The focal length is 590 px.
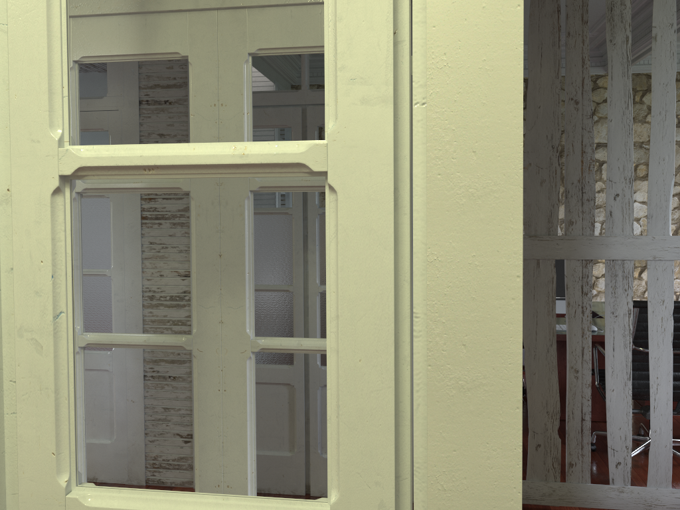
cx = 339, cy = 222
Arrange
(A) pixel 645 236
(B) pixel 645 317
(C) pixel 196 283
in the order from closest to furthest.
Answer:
(C) pixel 196 283 → (A) pixel 645 236 → (B) pixel 645 317

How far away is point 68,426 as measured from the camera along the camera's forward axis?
0.75 meters

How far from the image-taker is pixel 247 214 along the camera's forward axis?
159cm

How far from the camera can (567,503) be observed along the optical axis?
2.97 meters

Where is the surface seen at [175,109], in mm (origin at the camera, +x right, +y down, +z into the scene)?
(-891, -608, 3187)

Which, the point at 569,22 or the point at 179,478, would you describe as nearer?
the point at 569,22

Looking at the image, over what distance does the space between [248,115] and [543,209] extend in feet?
6.17

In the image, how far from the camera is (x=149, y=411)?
3262 mm

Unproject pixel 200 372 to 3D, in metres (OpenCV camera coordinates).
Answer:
(-0.38, 0.41, 1.61)

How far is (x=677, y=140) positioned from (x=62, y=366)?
19.8ft

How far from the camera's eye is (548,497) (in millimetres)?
2984

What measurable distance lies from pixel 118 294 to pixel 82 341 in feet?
5.51

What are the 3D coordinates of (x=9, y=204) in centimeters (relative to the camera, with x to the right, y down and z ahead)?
(-43, -2, 77)

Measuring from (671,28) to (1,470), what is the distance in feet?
10.4

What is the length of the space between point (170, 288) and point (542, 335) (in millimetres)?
1980

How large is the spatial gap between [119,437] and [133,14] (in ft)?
8.31

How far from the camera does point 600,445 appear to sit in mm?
3771

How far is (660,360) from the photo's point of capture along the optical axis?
114 inches

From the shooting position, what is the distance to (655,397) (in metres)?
2.91

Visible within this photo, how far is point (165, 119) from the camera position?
320 cm

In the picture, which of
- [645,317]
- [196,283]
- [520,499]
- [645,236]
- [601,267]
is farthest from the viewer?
[601,267]

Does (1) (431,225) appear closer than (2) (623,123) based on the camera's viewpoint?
Yes
